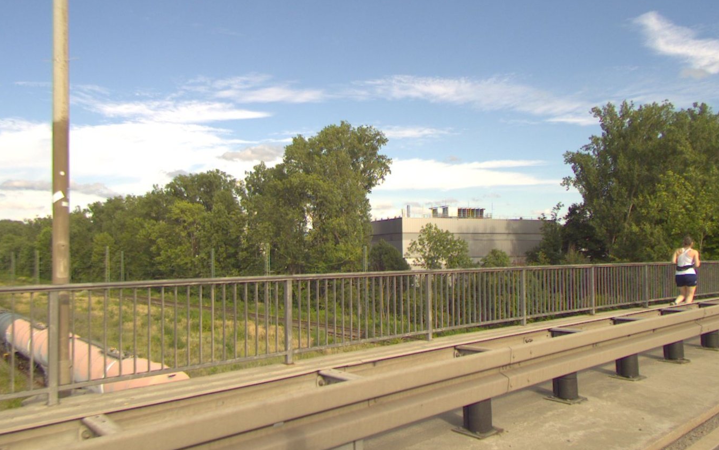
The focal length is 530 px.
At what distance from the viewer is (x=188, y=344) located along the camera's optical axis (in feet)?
183

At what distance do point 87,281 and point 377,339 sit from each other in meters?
54.0

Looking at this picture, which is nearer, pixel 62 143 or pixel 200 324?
pixel 62 143

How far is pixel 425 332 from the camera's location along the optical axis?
66.7 metres

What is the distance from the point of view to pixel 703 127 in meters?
83.0

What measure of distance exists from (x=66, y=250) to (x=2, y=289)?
682mm

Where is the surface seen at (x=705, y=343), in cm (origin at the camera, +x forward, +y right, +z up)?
(763, 477, -159)

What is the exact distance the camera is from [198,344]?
5400 cm

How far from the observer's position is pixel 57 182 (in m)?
4.64

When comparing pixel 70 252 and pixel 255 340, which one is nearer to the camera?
pixel 70 252

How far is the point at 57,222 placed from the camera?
4.64 metres

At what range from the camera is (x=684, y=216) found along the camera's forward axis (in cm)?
6193

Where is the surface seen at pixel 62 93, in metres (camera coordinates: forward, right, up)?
(4.70, -2.72, 1.16)

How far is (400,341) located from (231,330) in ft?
64.3

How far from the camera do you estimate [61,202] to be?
465 cm

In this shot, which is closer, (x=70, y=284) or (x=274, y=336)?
(x=70, y=284)

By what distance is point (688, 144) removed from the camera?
80063mm

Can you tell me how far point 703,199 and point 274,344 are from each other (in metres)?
51.5

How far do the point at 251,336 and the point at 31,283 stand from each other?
56.4 meters

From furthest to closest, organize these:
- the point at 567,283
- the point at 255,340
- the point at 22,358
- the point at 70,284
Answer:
the point at 255,340 → the point at 22,358 → the point at 567,283 → the point at 70,284

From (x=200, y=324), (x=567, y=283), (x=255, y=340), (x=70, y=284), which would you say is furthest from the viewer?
(x=200, y=324)

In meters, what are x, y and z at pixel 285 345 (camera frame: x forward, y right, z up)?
(52.76, -7.56, -11.72)

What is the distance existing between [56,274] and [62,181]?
0.82m
